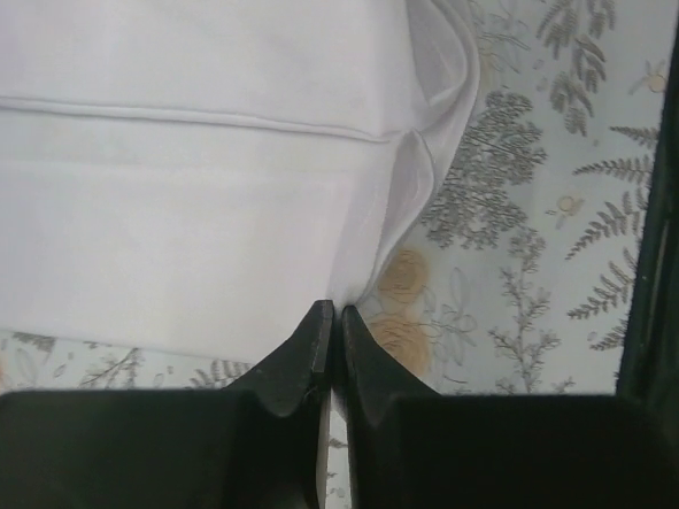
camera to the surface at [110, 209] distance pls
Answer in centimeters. 24.8
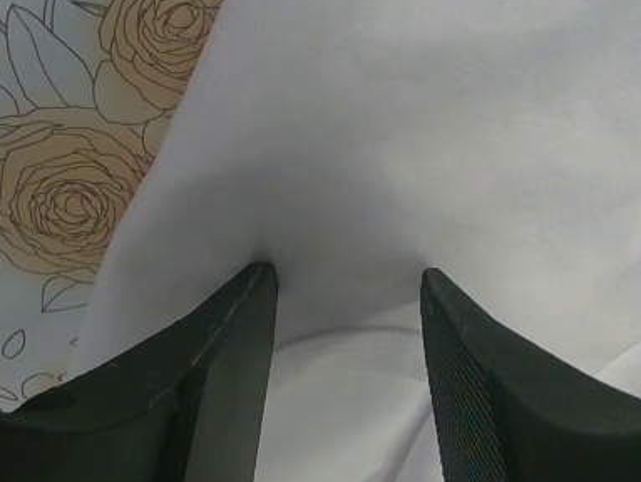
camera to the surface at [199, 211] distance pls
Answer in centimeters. 13.8
